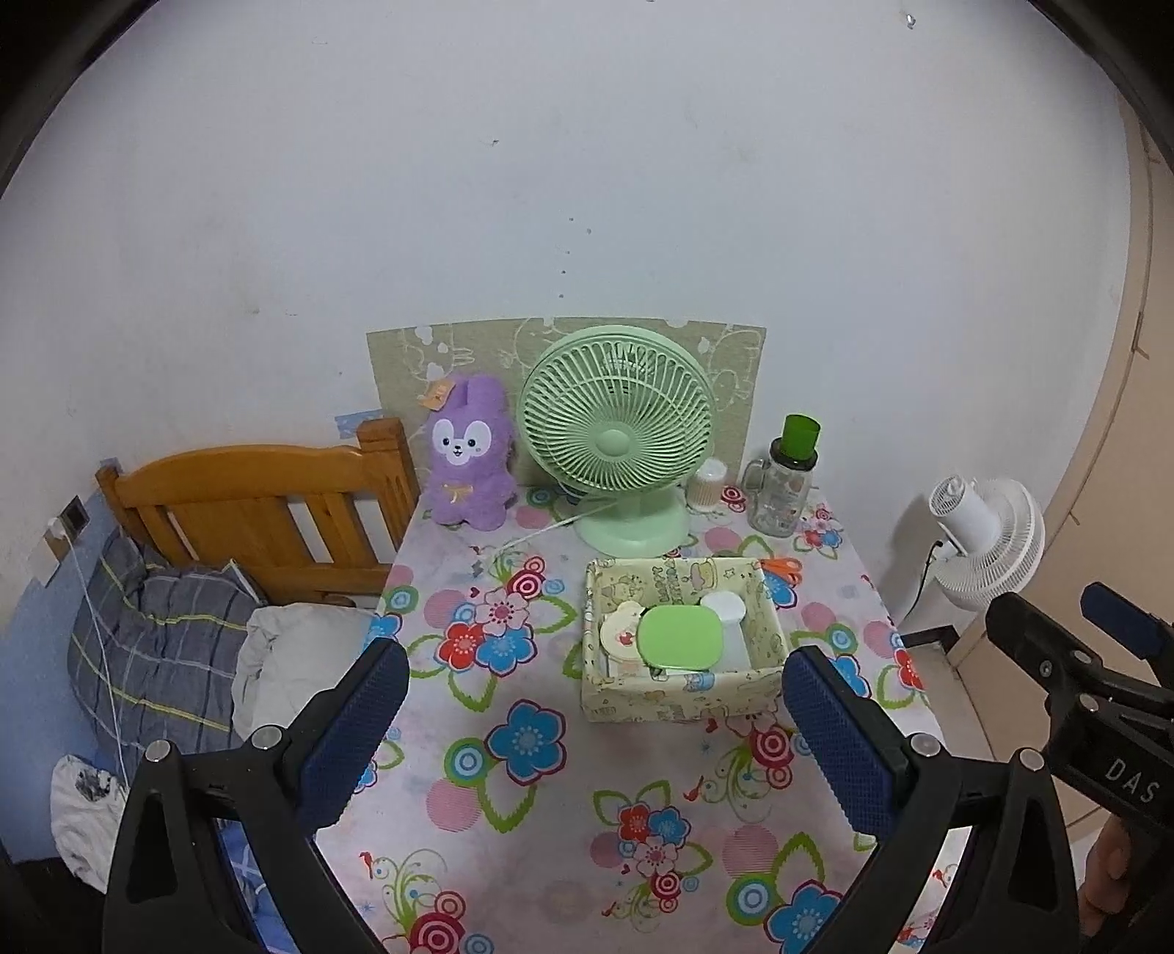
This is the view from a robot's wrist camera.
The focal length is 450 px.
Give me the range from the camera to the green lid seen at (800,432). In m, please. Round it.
Around 0.56 metres.
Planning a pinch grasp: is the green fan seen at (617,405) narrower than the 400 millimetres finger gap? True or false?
True.
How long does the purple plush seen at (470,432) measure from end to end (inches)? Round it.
Around 9 inches.
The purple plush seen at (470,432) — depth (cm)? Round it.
Around 61 centimetres.
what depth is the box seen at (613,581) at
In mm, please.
Around 506 millimetres.
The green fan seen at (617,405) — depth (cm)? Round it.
Around 43 centimetres.
